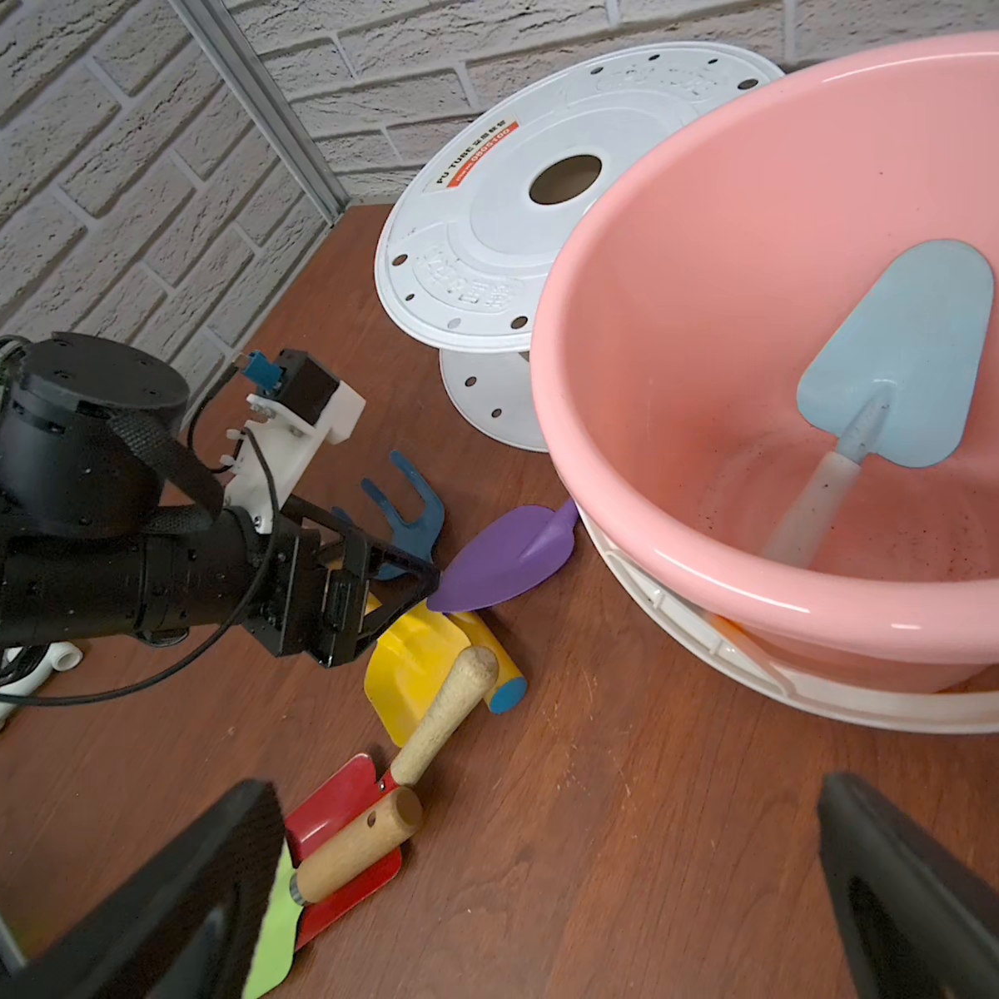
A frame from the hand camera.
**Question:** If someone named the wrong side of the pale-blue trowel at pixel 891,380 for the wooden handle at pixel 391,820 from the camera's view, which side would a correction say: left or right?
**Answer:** left

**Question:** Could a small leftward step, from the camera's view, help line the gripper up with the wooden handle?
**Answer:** yes

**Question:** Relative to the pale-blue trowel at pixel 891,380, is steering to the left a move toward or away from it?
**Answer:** away from

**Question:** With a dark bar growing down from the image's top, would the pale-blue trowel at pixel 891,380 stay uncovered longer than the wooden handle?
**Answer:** no

